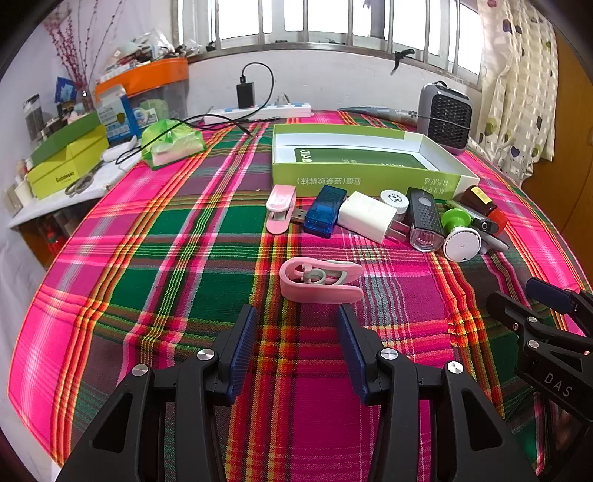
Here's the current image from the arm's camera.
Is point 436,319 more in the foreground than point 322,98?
yes

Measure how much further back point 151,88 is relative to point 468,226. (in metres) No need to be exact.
Depth difference is 0.24 m.

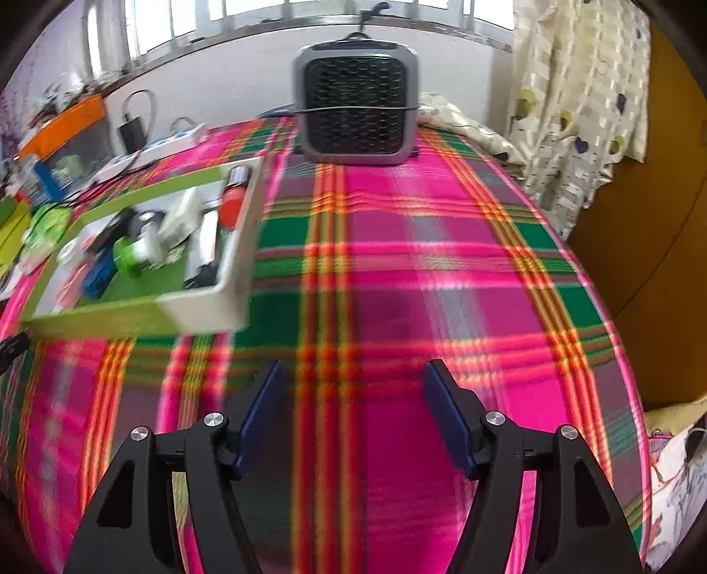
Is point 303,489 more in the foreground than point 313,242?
yes

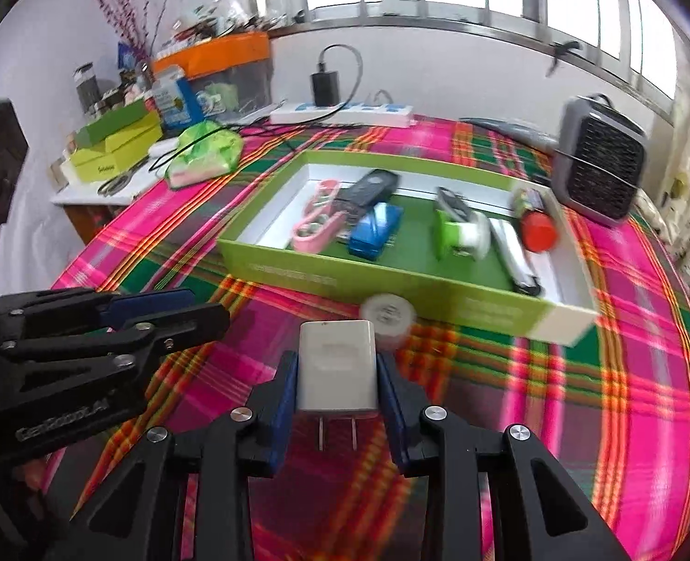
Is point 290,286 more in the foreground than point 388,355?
no

